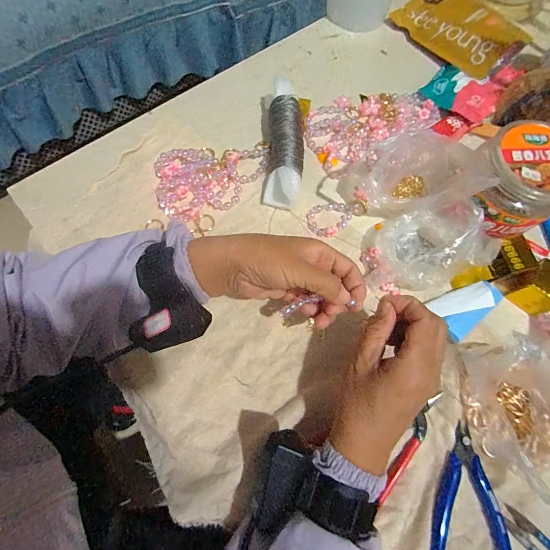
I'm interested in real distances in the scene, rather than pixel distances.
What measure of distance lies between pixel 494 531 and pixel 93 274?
17.32 inches

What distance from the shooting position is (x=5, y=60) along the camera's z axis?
26.70 inches

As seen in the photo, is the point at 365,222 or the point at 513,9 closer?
the point at 365,222

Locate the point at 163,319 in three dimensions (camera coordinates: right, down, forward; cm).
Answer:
(-9.5, 3.8, 27.7)

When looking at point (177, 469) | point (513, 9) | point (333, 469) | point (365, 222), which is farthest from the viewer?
point (513, 9)

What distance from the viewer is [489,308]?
375mm

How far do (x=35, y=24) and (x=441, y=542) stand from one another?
108.4 centimetres

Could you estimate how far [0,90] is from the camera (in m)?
0.693

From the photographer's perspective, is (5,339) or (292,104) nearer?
(5,339)

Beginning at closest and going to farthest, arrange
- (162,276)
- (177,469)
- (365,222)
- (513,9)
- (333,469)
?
(333,469)
(162,276)
(177,469)
(365,222)
(513,9)

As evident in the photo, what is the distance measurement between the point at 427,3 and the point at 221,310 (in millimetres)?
622

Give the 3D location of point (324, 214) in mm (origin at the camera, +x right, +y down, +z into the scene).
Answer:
(63, -77, 413)

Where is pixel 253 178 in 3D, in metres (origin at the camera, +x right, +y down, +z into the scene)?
(-0.029, -0.126, 0.423)

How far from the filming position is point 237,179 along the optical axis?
1.372 ft

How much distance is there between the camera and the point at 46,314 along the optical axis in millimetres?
287

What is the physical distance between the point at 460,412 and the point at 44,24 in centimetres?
102.7

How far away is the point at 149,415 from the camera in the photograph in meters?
0.333

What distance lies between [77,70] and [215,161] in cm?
64.5

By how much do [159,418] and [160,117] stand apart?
0.392 metres

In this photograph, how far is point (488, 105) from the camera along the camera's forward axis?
470 millimetres

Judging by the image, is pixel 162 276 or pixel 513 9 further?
pixel 513 9

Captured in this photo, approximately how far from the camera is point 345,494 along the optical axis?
0.809ft

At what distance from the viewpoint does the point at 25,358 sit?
0.908ft
